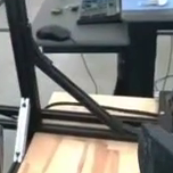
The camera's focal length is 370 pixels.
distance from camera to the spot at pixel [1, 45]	10.9 ft
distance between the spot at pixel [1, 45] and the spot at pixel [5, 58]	0.9 ft
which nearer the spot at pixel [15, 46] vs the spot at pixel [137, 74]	the spot at pixel [15, 46]
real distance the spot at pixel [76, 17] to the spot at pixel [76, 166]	2.2 ft
